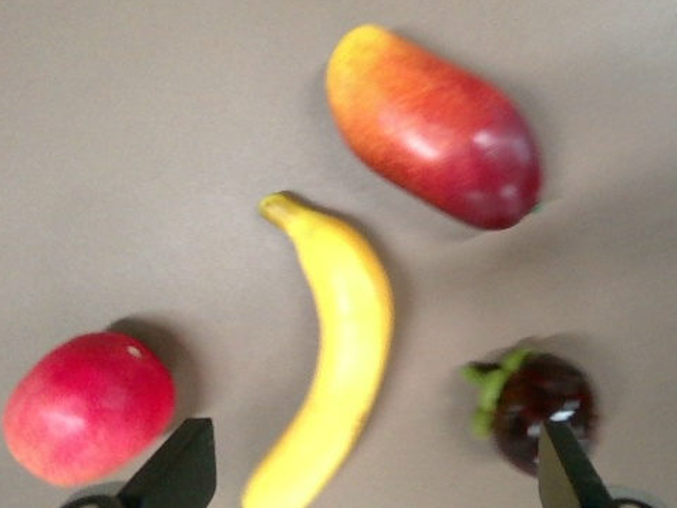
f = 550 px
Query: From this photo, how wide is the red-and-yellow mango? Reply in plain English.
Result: I'd estimate 2.4in.
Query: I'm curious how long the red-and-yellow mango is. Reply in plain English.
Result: It's 4.6in long.
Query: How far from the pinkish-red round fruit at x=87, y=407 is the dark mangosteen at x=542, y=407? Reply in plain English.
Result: It's about 8.8in.
